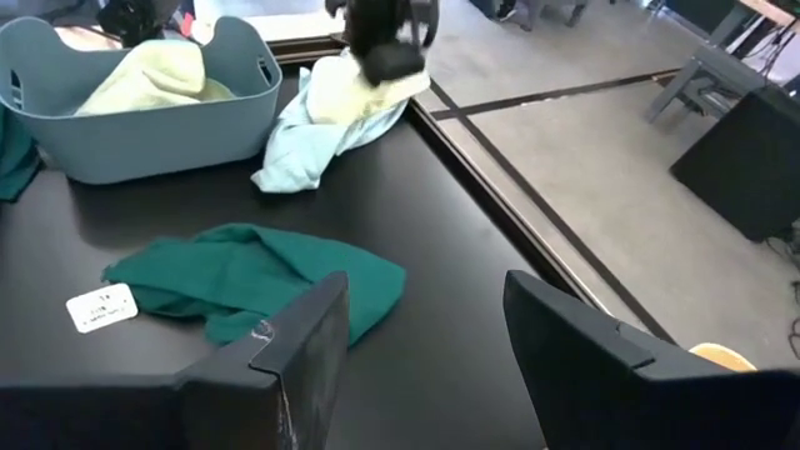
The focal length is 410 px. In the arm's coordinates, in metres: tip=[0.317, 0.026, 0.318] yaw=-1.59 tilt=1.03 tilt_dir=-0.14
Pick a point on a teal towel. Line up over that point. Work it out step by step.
Teal towel: pixel (250, 278)
Where the gripper would land: below the picture
Error right in the picture ≈ -0.104 m
Error up in the picture ≈ 0.154 m
Picture right, in the arm's axes = (cos(yaw), sin(yaw)) = (cos(-1.59), sin(-1.59)) = (-0.019, -1.000)
Picture up, in the arm's axes = (-sin(yaw), cos(yaw)) = (1.000, -0.019)
Move = error right * picture right + error up * picture up = -0.104 * (-0.019, -1.000) + 0.154 * (1.000, -0.019) = (0.156, 0.101) m
New position = tip + move = (0.317, 0.026) + (0.156, 0.101) = (0.473, 0.127) m
Distance to move = sqrt(0.156^2 + 0.101^2) = 0.186 m
Lined up to begin with (within 0.02 m)? 0.186 >= 0.02, so no
